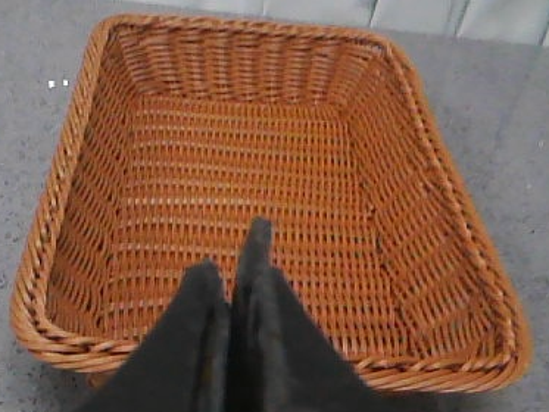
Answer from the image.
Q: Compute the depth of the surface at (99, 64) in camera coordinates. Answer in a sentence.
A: The surface at (99, 64) sits 0.500m from the camera.
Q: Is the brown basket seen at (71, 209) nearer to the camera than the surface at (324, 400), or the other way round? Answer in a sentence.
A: Comparing the surface at (324, 400) and the brown basket seen at (71, 209), the smaller distance from the camera belongs to the surface at (324, 400).
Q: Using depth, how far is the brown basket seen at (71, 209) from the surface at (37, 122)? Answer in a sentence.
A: In the real scene, the brown basket seen at (71, 209) and the surface at (37, 122) are separated by 0.171m, point to point.
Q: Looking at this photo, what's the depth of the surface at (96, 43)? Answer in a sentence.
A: The estimated depth of the surface at (96, 43) from the camera is 0.519m.
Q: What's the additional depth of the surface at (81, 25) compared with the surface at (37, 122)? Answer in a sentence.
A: The front-to-back separation from the surface at (37, 122) back to the surface at (81, 25) is 0.131m.
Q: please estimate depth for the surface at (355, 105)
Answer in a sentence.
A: The distance between the lens and the surface at (355, 105) is 0.577m.
